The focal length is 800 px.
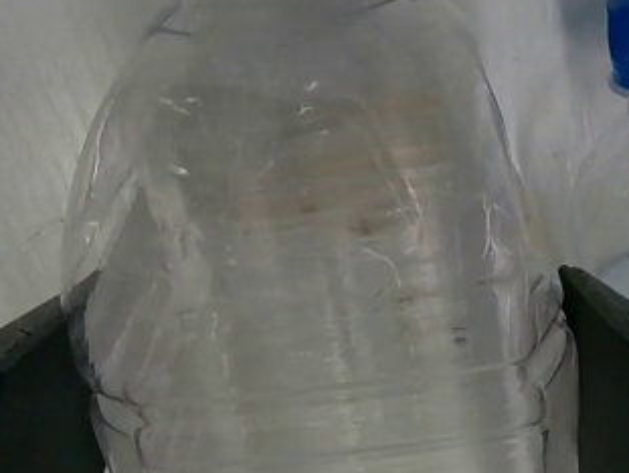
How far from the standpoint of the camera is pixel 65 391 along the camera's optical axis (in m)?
0.114

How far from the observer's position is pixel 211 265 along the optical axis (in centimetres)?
14.3

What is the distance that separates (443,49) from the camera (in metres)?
0.168

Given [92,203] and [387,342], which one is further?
[92,203]

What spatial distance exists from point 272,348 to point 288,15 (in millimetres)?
64

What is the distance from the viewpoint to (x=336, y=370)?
14.7cm

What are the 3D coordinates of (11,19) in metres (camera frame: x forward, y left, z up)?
(0.170, 0.064, 0.046)

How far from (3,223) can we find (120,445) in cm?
7.6

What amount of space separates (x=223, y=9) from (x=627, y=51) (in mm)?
79

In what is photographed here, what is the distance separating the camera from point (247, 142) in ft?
0.471

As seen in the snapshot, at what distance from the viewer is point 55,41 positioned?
17.2 centimetres

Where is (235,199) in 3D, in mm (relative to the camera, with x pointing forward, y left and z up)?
(143, 14, 7)

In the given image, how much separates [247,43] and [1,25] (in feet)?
0.186

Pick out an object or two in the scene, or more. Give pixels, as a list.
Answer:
- large clear white-capped bottle (308,193)

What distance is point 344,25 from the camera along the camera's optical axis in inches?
6.17

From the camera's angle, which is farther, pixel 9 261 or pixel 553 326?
pixel 9 261

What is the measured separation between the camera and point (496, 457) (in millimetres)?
155
